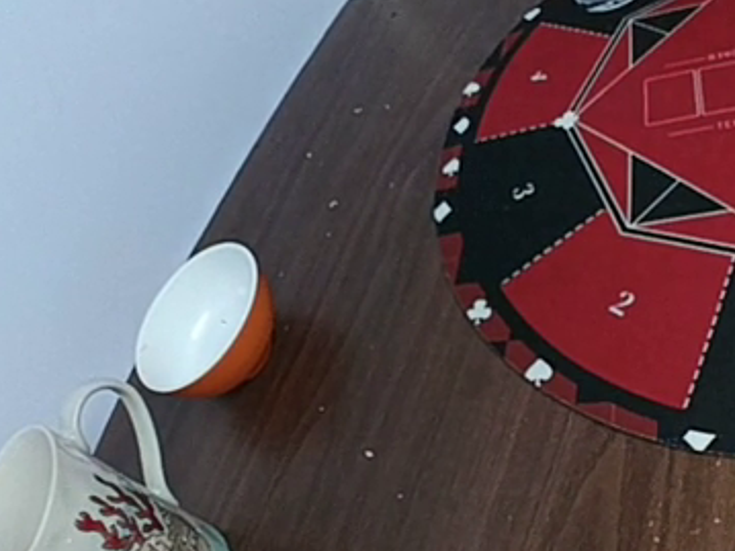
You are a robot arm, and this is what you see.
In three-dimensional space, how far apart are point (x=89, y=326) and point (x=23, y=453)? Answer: My estimate is 22.5 cm.
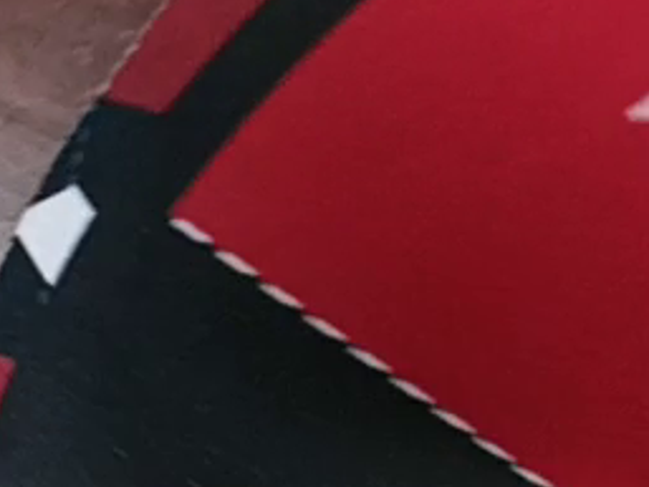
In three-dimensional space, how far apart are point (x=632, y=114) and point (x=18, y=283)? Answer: My estimate is 9.0 cm.
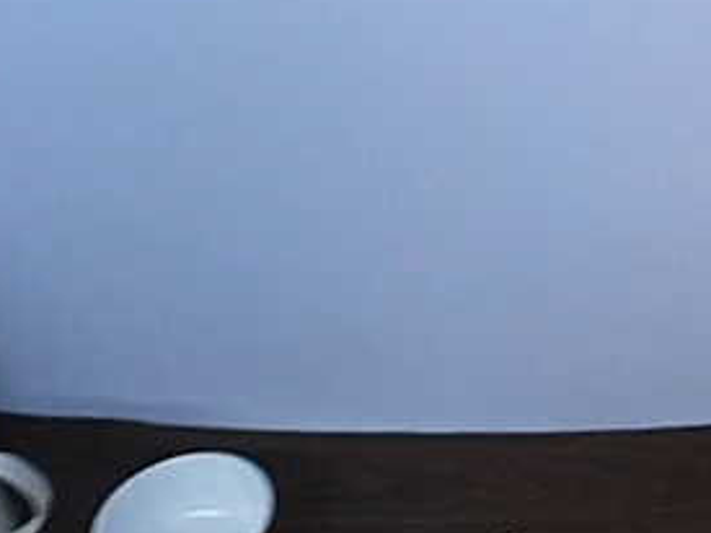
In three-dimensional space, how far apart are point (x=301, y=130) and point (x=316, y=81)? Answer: My estimate is 3.6 cm.
